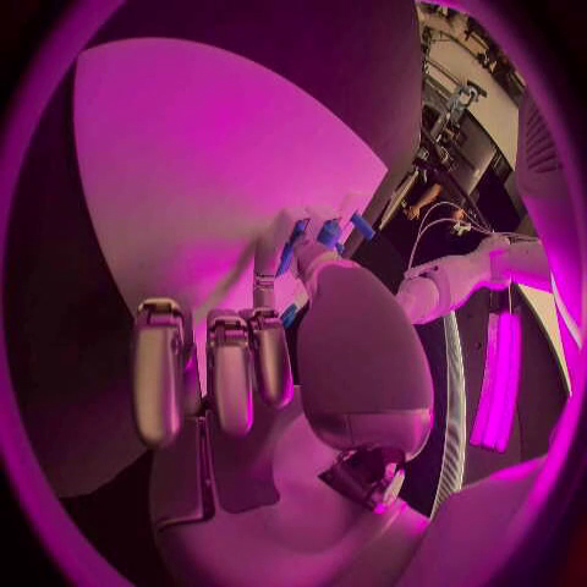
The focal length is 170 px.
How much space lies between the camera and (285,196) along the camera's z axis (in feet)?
0.356

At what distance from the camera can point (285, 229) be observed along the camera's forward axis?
0.123 meters

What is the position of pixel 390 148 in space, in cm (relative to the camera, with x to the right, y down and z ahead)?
(16.5, -18.8, 20.0)

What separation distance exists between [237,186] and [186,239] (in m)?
0.034

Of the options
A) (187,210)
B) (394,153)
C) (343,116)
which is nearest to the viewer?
(187,210)

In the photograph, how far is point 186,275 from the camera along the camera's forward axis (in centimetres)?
8.5

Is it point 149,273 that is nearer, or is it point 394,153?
point 149,273

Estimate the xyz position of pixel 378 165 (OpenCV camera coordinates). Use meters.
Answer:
(0.137, -0.157, 0.205)

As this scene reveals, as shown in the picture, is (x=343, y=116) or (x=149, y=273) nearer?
(x=149, y=273)

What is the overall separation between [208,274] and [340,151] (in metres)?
0.130

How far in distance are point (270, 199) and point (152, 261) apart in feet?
0.246

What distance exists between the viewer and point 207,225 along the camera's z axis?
0.253 feet

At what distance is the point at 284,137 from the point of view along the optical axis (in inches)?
2.90

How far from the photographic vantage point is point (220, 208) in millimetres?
77

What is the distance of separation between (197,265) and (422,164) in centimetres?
79.9

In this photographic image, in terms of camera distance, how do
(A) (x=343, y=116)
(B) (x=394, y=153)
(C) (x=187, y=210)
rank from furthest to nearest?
(B) (x=394, y=153) > (A) (x=343, y=116) > (C) (x=187, y=210)

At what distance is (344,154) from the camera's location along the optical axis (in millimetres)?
123

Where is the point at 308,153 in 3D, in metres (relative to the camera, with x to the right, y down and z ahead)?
(0.013, -0.074, 0.095)

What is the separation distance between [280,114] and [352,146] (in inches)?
3.77

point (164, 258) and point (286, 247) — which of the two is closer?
point (164, 258)

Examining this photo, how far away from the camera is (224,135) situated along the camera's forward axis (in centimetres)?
5.3

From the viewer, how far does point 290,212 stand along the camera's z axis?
11.8 cm
